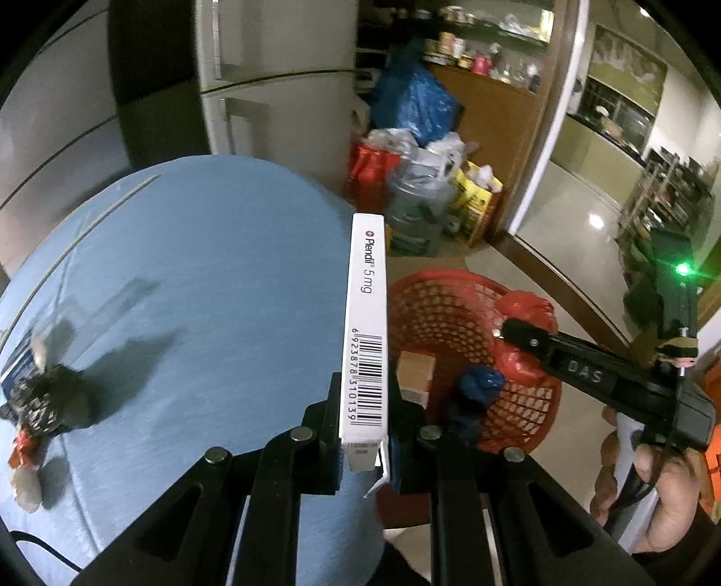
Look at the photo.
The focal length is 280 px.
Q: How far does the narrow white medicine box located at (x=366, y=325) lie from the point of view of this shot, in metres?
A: The narrow white medicine box located at (x=366, y=325) appears at a camera distance of 0.098 m.
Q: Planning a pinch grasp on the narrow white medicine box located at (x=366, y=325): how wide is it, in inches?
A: The real width of the narrow white medicine box located at (x=366, y=325) is roughly 0.6 in.
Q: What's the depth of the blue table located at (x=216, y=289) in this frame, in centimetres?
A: The camera sees the blue table located at (x=216, y=289) at a depth of 24.8 cm.
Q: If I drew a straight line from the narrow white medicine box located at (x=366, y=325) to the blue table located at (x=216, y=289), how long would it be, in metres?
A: The direct distance between the narrow white medicine box located at (x=366, y=325) and the blue table located at (x=216, y=289) works out to 0.209 m.
